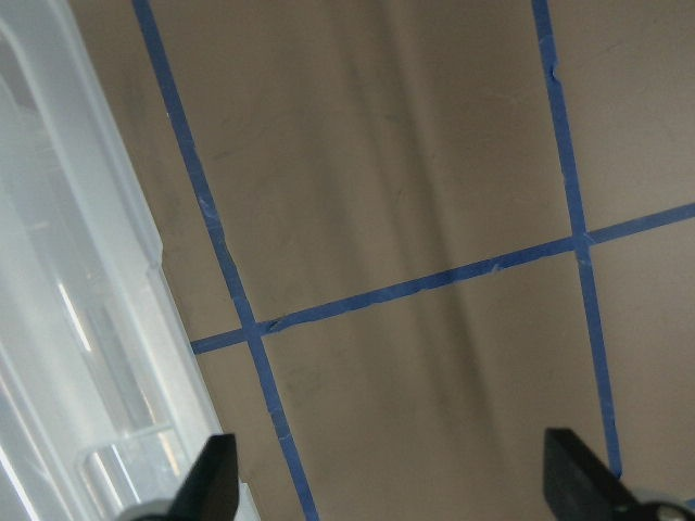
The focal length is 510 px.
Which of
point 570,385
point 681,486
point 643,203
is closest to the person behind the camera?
point 643,203

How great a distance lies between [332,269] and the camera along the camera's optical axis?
34.3 centimetres

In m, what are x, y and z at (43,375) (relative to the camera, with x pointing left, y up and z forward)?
(0.200, -0.075, 0.329)

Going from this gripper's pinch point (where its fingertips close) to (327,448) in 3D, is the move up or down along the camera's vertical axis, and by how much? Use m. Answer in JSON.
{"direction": "down", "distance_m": 0.081}

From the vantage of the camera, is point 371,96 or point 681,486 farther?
point 681,486

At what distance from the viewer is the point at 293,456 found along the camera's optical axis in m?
0.371

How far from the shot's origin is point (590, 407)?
0.377 metres

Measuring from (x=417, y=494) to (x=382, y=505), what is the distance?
2.8 centimetres

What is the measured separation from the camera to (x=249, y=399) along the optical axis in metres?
0.359

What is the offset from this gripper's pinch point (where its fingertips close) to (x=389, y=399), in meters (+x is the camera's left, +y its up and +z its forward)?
(-0.017, -0.043, 0.205)

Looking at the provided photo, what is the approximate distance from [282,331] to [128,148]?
6.11 inches

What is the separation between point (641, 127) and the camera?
33.5 cm

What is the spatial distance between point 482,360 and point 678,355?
0.483 feet

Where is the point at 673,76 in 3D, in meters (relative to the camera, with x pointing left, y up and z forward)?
(-0.212, 0.121, 0.329)

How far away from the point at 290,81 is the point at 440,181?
4.54 inches

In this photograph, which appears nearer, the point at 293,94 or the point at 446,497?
the point at 293,94

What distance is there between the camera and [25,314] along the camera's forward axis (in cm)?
32.1

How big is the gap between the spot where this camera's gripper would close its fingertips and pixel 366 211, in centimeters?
19.8

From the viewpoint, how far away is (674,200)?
34.6 centimetres

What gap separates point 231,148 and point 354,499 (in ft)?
0.890

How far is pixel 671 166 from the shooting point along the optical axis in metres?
0.341

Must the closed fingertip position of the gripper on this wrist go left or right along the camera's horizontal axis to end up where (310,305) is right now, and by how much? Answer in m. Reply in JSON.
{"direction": "left", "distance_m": 0.039}

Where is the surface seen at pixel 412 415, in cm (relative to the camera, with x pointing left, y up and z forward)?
(-4.6, -11.3, 36.9)

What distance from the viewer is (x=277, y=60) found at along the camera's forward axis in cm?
31.3

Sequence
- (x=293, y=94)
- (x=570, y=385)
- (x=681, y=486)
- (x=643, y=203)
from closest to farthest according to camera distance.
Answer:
(x=293, y=94) → (x=643, y=203) → (x=570, y=385) → (x=681, y=486)

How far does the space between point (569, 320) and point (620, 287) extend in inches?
1.68

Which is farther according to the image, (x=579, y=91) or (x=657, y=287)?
(x=657, y=287)
